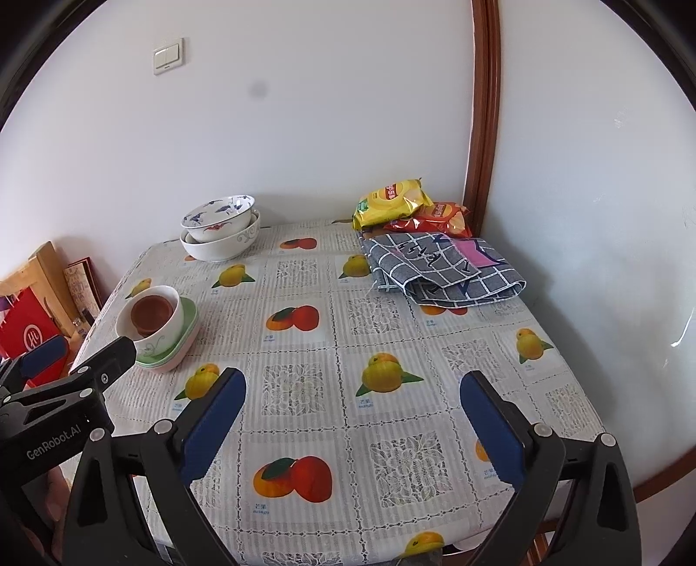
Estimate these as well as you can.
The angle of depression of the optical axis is 38 deg.
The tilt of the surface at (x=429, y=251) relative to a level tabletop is 25 deg.
